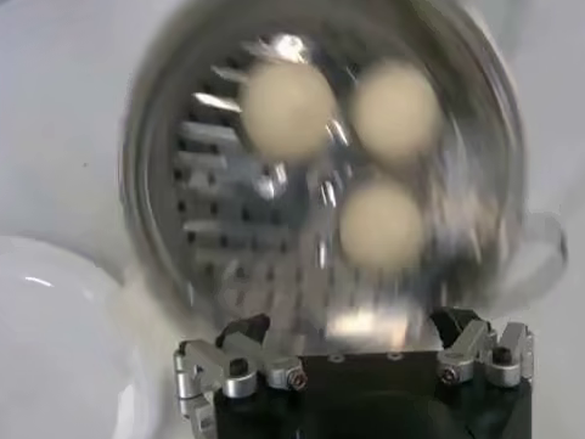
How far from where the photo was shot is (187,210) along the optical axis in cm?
32.1

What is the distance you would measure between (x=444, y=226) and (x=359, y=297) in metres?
0.096

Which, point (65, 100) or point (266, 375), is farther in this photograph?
point (65, 100)

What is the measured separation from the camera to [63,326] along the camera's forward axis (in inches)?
17.15

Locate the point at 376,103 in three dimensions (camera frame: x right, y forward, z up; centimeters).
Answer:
(6.4, 30.0, 8.7)

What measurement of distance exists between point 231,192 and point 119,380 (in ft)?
0.898

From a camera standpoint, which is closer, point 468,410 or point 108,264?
point 468,410

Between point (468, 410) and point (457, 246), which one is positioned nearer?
point (468, 410)

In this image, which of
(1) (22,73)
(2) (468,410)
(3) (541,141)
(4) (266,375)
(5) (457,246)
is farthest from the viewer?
(3) (541,141)

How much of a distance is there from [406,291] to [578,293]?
16.33 inches

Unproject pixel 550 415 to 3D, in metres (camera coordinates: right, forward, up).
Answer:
(0.403, 0.581, -0.306)

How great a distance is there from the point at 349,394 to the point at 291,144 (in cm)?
20.5

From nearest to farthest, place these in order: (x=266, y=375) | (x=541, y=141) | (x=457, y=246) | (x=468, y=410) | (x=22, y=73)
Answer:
(x=468, y=410), (x=266, y=375), (x=457, y=246), (x=22, y=73), (x=541, y=141)

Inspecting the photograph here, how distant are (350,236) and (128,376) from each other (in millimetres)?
307

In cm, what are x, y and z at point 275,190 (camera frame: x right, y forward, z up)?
(-1.3, 33.4, 2.4)

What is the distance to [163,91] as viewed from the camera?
0.273 metres

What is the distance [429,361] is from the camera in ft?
0.503

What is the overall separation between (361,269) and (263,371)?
0.674ft

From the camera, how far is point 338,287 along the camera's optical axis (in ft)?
1.141

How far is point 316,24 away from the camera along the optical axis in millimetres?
308

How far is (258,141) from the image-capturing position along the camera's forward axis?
30.8 centimetres

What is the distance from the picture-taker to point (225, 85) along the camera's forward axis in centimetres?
31.7

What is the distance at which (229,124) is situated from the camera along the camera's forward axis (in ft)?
1.057
